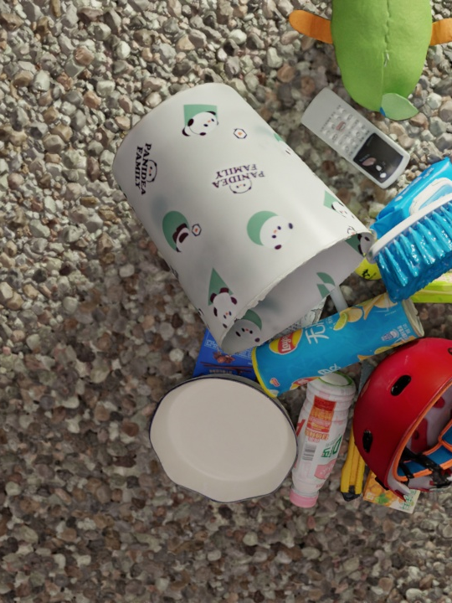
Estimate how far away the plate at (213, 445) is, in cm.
106.8
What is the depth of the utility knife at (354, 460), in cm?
110.5
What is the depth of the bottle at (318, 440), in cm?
108.2
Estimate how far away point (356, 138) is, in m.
0.998
